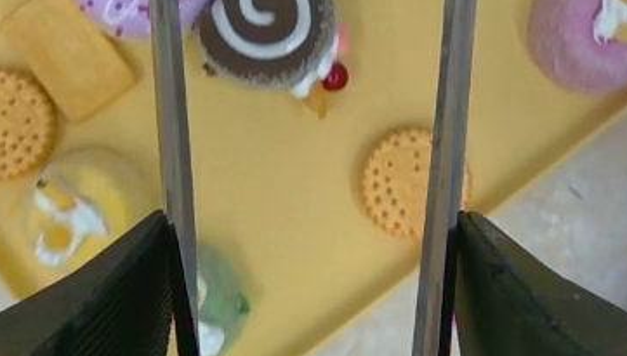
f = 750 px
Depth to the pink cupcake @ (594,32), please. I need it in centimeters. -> 30.7
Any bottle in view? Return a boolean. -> false
